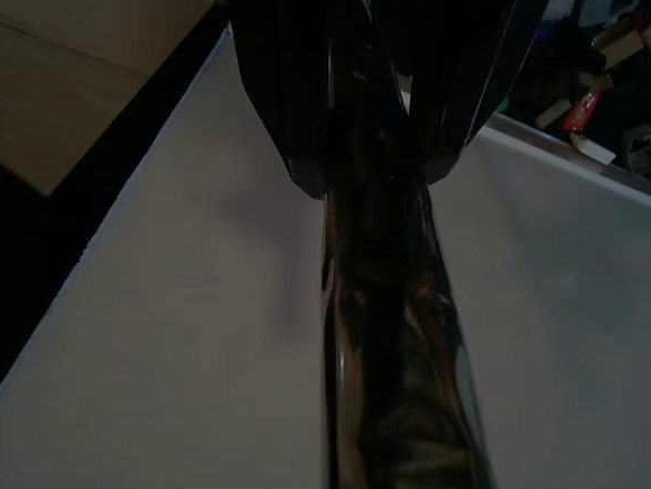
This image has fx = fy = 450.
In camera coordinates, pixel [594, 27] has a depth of 593 millimeters.
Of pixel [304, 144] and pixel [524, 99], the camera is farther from pixel [524, 99].
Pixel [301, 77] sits 69 millimeters from the camera.
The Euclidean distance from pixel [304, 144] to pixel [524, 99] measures 688 millimeters.
